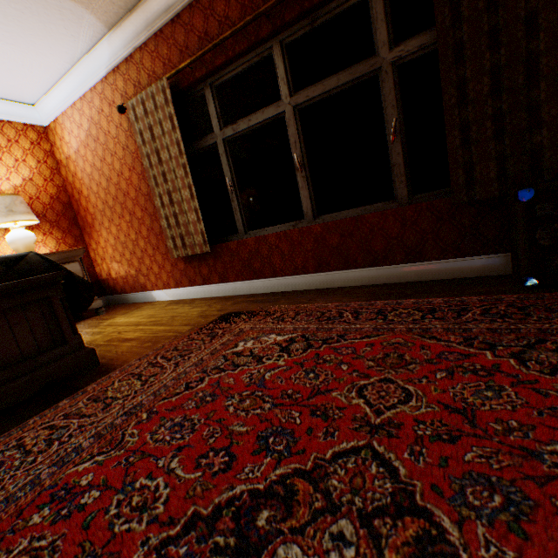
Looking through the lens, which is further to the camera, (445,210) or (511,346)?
(445,210)

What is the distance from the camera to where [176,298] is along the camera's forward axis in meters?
4.01

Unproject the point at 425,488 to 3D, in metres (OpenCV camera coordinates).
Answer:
(0.36, 0.51, 0.68)

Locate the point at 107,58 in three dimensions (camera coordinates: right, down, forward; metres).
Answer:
(-2.05, -2.63, 3.33)

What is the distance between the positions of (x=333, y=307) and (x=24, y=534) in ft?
6.15

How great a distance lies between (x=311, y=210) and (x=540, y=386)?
2.22 metres

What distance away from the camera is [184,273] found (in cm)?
380

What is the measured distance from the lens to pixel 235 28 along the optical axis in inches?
96.9

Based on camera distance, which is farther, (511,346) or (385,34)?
(385,34)

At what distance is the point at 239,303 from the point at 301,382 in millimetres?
1839

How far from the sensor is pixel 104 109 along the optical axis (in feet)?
12.0

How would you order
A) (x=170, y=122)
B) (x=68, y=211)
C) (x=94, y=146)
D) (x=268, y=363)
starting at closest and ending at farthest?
(x=268, y=363) < (x=170, y=122) < (x=94, y=146) < (x=68, y=211)

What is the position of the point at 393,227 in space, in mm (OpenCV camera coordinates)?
(989, -447, 2406)

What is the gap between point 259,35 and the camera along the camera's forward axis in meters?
2.50

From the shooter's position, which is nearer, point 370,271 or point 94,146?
point 370,271

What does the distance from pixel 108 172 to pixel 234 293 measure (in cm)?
257

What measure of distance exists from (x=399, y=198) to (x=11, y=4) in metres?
3.97

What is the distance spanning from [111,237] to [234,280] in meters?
2.39

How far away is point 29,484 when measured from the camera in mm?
985

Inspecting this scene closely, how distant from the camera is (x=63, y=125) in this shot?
13.7 feet

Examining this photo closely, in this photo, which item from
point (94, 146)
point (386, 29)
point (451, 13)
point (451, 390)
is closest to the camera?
point (451, 390)

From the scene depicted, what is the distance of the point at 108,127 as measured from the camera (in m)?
3.72

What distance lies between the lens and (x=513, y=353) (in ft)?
3.73
